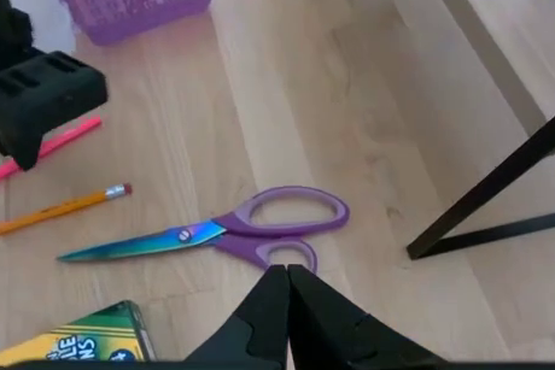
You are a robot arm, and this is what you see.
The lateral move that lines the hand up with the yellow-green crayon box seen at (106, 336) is 0.093m to the left.
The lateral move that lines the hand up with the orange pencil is 0.188m to the left.
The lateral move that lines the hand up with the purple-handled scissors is 0.023m to the left.
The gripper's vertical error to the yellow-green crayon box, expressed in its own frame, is 0.092m down.
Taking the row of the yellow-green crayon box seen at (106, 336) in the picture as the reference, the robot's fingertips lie above it.
